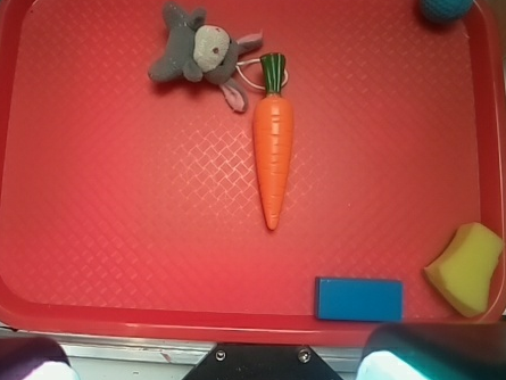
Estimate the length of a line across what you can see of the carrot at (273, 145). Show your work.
Actual span ≈ 13.6 cm
Edge pixels: (273, 54), (273, 229)
Span in pixels = 229 − 54 = 175 px
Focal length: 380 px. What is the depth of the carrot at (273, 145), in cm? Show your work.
Depth = focal length × actual span / span in pixels = 380 × 13.6 / 175 = 29.5 cm
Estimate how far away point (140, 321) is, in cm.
27.7
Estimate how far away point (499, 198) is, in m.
0.268
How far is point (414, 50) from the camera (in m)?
0.298
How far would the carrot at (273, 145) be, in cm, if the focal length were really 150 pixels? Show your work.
Depth = focal length × actual span / span in pixels = 150 × 13.6 / 175 = 11.7 cm
